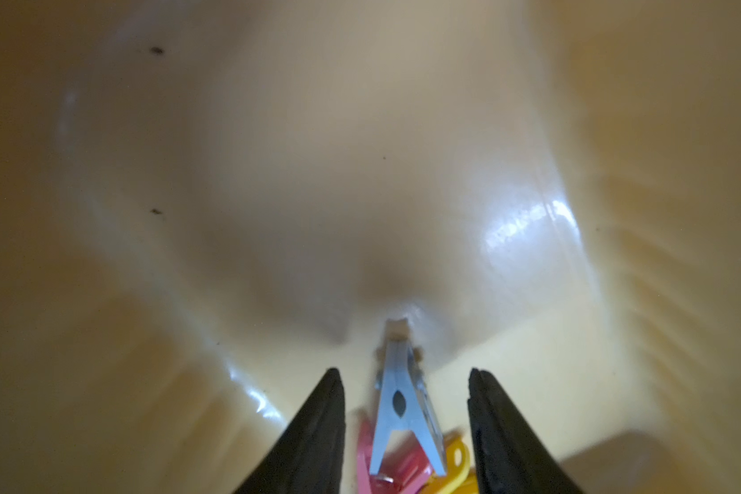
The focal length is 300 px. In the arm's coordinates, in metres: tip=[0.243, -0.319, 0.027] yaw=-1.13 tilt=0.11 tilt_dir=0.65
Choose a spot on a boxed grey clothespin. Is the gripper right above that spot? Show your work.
Boxed grey clothespin: at (400, 406)
Spot straight below the gripper: (412, 371)
Offset right in the image ≈ -0.004 m
Offset up in the image ≈ -0.014 m
Image right, in the arm's axes = (cos(yaw), sin(yaw)) = (cos(-1.13), sin(-1.13)) = (0.427, -0.904)
Image up, in the arm's axes = (-sin(yaw), cos(yaw)) = (0.904, 0.427)
Move = offset right * image right + offset up * image up = -0.004 * (0.427, -0.904) + (-0.014) * (0.904, 0.427) = (-0.014, -0.002) m
Goal = tip + move = (0.243, -0.319) + (-0.014, -0.002) = (0.229, -0.321) m
Length of the move = sqrt((-0.014)^2 + (-0.002)^2) = 0.014 m
Lined up (within 0.02 m)? 0.014 < 0.02, so yes
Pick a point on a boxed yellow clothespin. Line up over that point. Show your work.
Boxed yellow clothespin: at (455, 462)
Spot straight below the gripper: (412, 371)
Offset right in the image ≈ 0.017 m
Offset up in the image ≈ -0.046 m
Image right, in the arm's axes = (cos(yaw), sin(yaw)) = (cos(-1.13), sin(-1.13)) = (0.427, -0.904)
Image up, in the arm's axes = (-sin(yaw), cos(yaw)) = (0.904, 0.427)
Move = offset right * image right + offset up * image up = 0.017 * (0.427, -0.904) + (-0.046) * (0.904, 0.427) = (-0.034, -0.035) m
Goal = tip + move = (0.243, -0.319) + (-0.034, -0.035) = (0.209, -0.354) m
Length of the move = sqrt((-0.034)^2 + (-0.035)^2) = 0.049 m
Already lined up (within 0.02 m)? 0.049 >= 0.02, so no
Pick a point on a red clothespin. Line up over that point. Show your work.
Red clothespin: at (394, 471)
Spot straight below the gripper: (412, 371)
Offset right in the image ≈ -0.007 m
Offset up in the image ≈ -0.053 m
Image right, in the arm's axes = (cos(yaw), sin(yaw)) = (cos(-1.13), sin(-1.13)) = (0.427, -0.904)
Image up, in the arm's axes = (-sin(yaw), cos(yaw)) = (0.904, 0.427)
Move = offset right * image right + offset up * image up = -0.007 * (0.427, -0.904) + (-0.053) * (0.904, 0.427) = (-0.051, -0.016) m
Goal = tip + move = (0.243, -0.319) + (-0.051, -0.016) = (0.192, -0.335) m
Length of the move = sqrt((-0.051)^2 + (-0.016)^2) = 0.053 m
Already lined up (within 0.02 m)? 0.053 >= 0.02, so no
